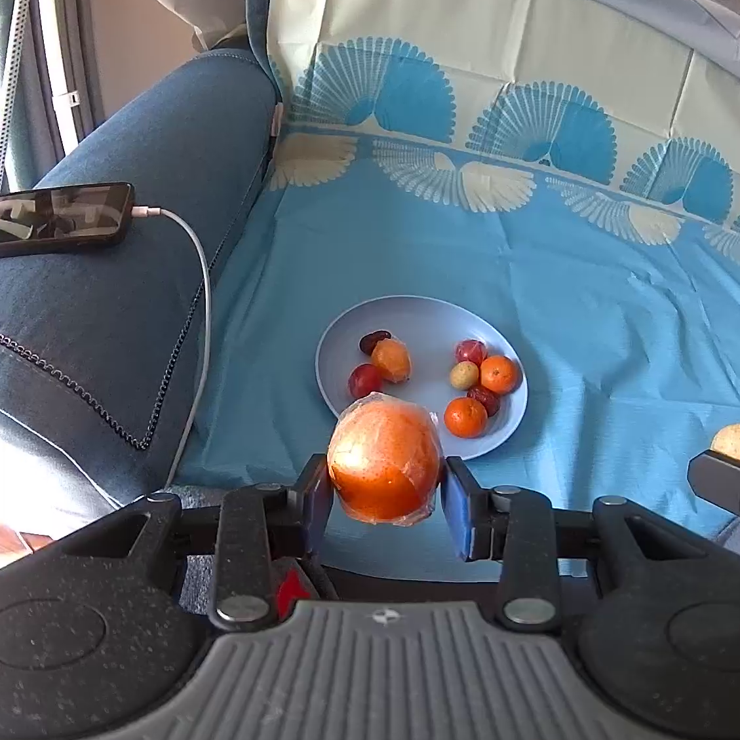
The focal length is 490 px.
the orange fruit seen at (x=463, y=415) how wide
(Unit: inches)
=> Somewhere near 1.5 in.
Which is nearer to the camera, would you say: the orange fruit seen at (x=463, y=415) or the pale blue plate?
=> The orange fruit sits closer.
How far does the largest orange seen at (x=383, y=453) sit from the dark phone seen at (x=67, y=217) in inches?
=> About 12.8 in apart.
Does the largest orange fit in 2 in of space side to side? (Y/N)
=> Y.
